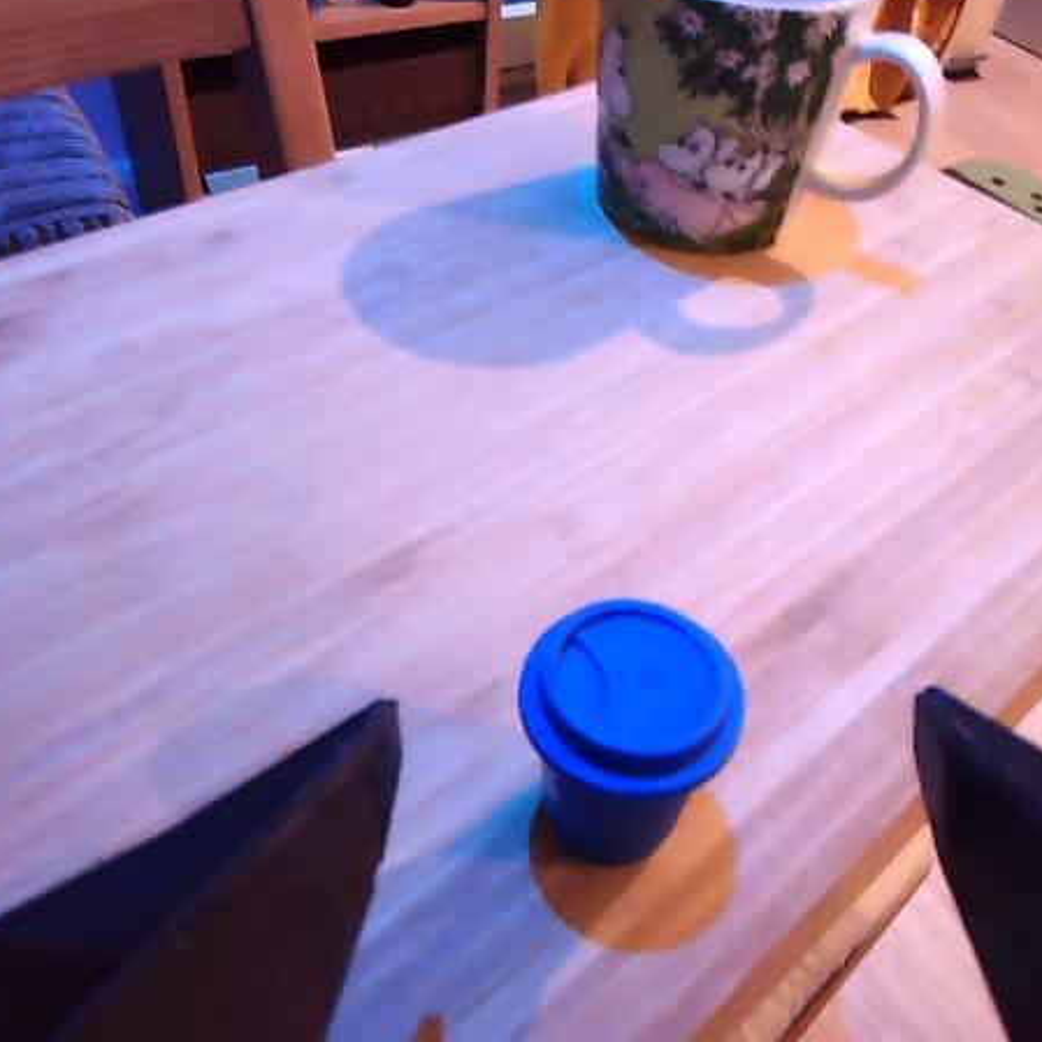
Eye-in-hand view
Q1. How far should the jaws open to grab the dark blue coffee capsule @ (x=627, y=729), in meters? Digits only.
A1. 0.035

Q2. For the pale wooden table @ (x=212, y=462) and the white coffee cup @ (x=732, y=80), whose distance to the camera is larger?
A2. white coffee cup

